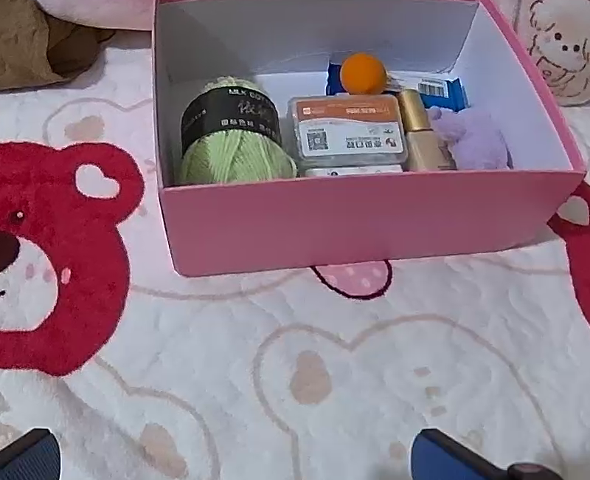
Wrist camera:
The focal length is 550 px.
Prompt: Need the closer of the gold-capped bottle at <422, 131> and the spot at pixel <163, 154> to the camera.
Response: The spot at pixel <163, 154>.

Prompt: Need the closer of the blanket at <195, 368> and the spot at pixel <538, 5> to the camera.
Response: The blanket at <195, 368>.

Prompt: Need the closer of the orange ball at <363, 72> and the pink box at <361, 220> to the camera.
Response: The pink box.

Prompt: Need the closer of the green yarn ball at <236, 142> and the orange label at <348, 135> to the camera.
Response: The green yarn ball.

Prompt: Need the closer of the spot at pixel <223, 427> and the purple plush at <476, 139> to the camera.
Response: The spot at pixel <223, 427>.

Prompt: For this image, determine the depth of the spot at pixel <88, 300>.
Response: About 359 millimeters.

